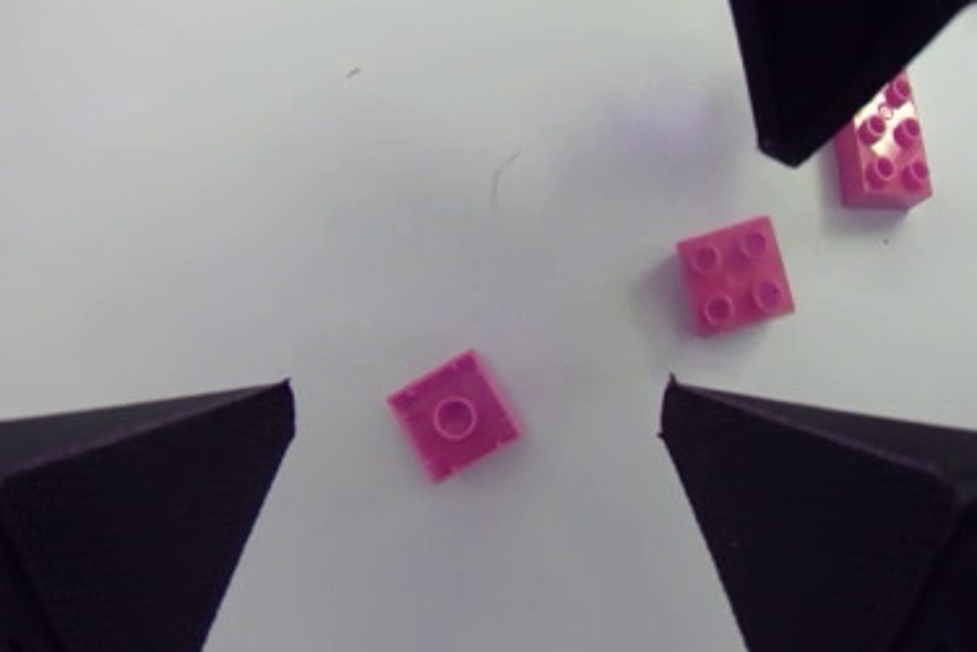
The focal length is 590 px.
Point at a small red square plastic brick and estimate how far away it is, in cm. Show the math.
Pixel: (452, 408)
Edge pixels: (431, 373), (478, 457)
Size in pixels = √((478 - 431)² + (457 - 373)²) = 96 px
Actual size ≈ 3.0 cm
Depth = focal length × actual size / size in pixels = 590 × 3.0 / 96 = 18.4 cm
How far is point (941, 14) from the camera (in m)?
0.070
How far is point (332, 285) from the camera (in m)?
0.213
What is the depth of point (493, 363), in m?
0.197
